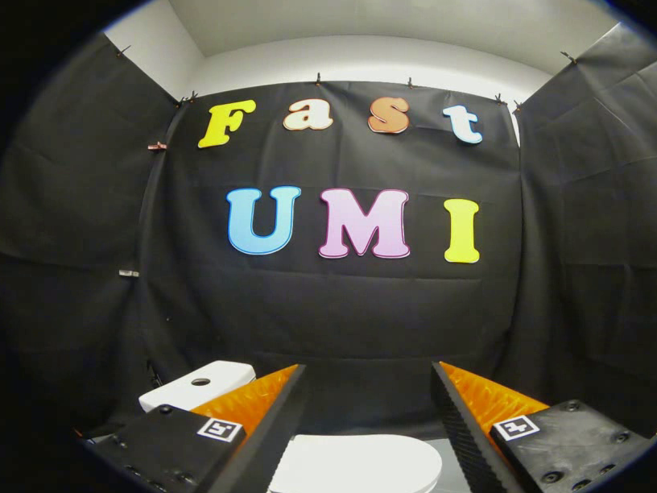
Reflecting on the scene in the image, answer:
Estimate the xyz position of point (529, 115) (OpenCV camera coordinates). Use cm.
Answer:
(113.5, -93.1, 104.2)

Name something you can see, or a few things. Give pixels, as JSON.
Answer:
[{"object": "white tank", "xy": [197, 386]}]

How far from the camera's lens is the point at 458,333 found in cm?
92.0

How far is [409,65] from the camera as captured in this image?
1399mm

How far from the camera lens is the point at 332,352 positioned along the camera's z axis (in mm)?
946

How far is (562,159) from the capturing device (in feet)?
2.625

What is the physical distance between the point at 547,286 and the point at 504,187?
0.592 m

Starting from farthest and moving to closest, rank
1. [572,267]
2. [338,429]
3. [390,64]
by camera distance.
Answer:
[390,64], [338,429], [572,267]

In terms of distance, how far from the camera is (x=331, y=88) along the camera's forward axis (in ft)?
4.375

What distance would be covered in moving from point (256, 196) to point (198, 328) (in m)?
0.700

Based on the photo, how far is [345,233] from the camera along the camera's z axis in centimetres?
103.9

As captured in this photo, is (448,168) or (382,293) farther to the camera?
(448,168)

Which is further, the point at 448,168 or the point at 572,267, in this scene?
the point at 448,168

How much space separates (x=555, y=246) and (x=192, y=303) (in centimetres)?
157.8

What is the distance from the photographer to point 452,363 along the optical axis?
0.902 metres

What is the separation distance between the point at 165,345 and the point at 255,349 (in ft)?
1.592

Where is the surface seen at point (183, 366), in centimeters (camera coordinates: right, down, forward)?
(-72.2, 62.4, 99.7)

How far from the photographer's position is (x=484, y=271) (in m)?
0.963
